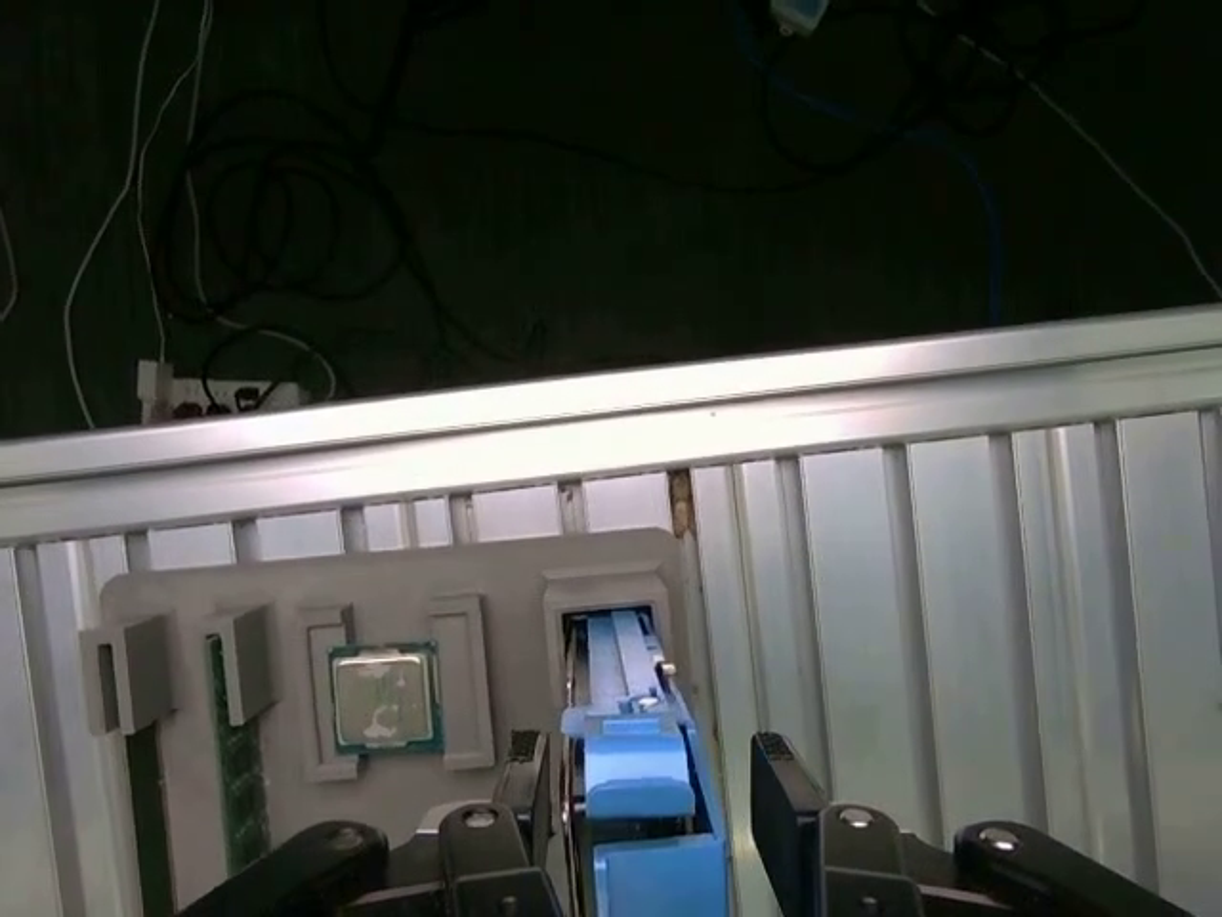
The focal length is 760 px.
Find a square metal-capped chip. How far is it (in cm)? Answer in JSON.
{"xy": [382, 694], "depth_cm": 25.5}
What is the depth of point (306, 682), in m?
0.258
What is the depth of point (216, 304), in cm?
109.8
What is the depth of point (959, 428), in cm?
27.7
